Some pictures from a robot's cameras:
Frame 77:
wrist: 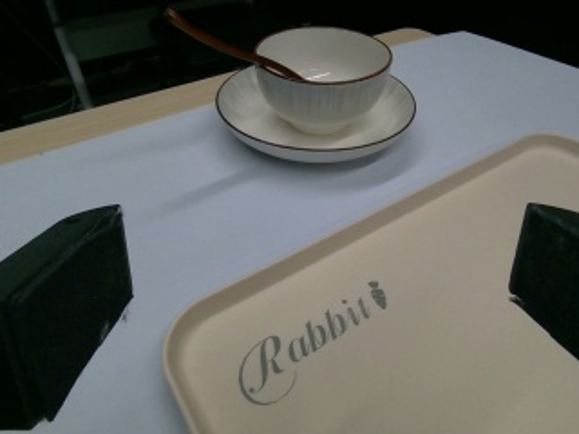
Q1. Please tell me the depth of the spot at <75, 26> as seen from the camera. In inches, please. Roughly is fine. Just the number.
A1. 54

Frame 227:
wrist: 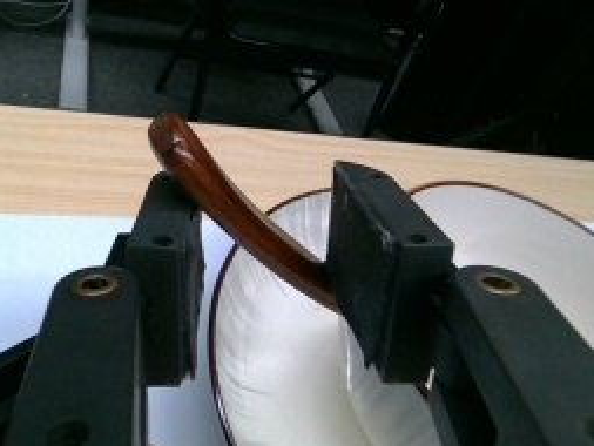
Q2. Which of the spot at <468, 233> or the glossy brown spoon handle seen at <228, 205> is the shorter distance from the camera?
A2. glossy brown spoon handle seen at <228, 205>

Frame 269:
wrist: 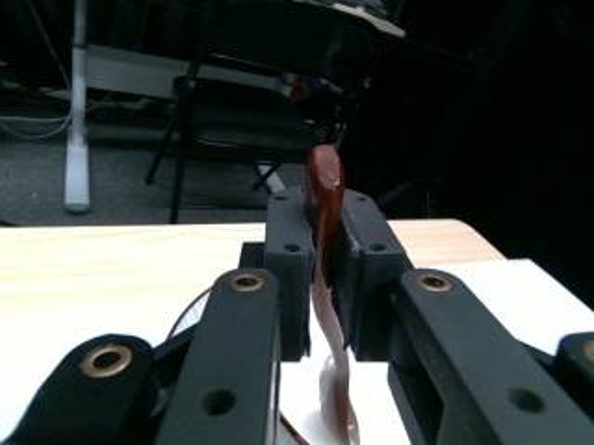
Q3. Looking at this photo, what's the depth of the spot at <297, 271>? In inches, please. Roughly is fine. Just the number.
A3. 3

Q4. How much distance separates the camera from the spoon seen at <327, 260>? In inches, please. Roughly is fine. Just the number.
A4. 4

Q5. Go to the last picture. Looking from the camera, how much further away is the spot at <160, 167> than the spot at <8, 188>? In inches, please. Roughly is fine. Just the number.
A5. 13

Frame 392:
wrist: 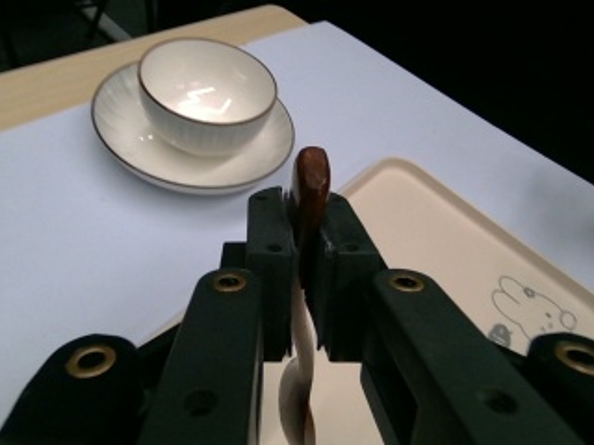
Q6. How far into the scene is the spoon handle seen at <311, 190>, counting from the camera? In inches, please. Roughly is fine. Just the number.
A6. 4

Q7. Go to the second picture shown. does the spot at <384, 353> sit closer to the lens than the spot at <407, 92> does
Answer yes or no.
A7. Yes.

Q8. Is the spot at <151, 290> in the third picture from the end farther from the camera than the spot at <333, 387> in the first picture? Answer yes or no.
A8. No.

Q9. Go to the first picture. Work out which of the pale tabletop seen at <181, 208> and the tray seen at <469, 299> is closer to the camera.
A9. tray

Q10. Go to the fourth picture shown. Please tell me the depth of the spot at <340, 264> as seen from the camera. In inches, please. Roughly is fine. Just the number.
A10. 3

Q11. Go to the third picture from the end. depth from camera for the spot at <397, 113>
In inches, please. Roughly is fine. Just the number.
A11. 60

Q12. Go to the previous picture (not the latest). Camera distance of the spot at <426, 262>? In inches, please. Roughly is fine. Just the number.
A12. 17

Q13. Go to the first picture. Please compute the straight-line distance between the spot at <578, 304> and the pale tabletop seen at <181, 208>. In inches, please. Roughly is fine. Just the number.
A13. 10

